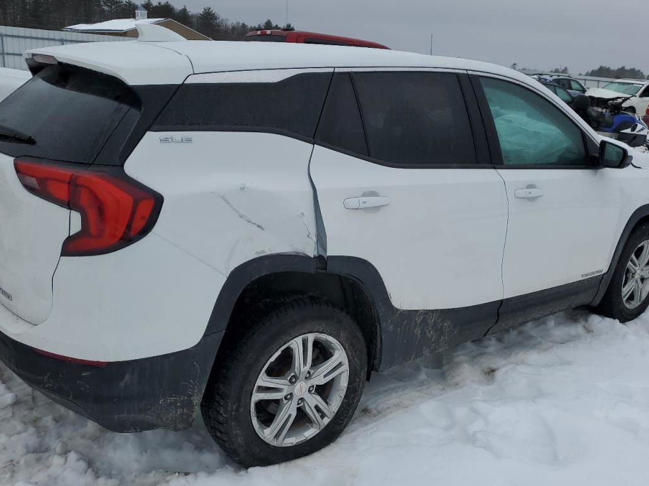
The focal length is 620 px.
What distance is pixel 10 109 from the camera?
2708 millimetres

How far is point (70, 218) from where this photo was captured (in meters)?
2.14

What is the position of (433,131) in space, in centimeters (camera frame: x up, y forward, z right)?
(56, 310, 55)

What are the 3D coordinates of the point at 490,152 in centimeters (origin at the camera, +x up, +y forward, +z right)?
(49, 332, 89)

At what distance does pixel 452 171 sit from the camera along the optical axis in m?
3.10

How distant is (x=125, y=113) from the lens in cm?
224

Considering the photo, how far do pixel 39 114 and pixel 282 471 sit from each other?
1805 millimetres

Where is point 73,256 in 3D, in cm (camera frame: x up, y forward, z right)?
(-5, 215, -87)

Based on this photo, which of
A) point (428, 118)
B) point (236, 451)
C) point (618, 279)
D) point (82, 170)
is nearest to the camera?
point (82, 170)

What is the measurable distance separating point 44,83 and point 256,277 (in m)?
1.28

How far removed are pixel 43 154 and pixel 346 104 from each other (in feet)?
4.19

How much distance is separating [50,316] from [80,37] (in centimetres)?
2807

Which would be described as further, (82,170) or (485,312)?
(485,312)

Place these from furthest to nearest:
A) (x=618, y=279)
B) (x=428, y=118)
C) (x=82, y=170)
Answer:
(x=618, y=279)
(x=428, y=118)
(x=82, y=170)

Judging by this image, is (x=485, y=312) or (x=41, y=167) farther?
(x=485, y=312)

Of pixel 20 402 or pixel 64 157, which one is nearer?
pixel 64 157

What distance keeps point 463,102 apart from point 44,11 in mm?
51516

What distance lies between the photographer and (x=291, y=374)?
104 inches

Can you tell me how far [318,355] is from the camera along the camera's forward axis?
2.79 m

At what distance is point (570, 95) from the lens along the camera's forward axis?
16782 mm

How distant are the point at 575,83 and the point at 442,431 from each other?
81.1 ft

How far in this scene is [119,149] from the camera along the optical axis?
2181 millimetres

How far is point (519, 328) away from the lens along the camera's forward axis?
443 cm
